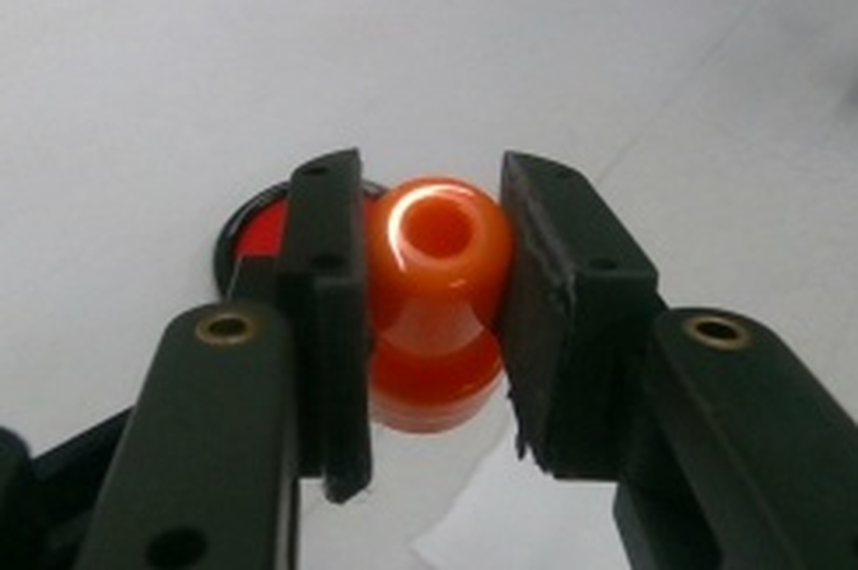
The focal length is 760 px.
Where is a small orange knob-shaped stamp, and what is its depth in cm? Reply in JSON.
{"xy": [436, 225], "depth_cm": 10.3}
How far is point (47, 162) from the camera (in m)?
0.26
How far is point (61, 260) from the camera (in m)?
0.23
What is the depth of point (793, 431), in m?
0.06
